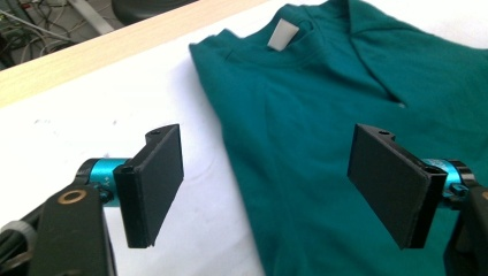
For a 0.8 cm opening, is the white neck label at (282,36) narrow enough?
no
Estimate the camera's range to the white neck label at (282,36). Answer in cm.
around 23.9 cm
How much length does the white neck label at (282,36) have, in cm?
around 2.8 cm
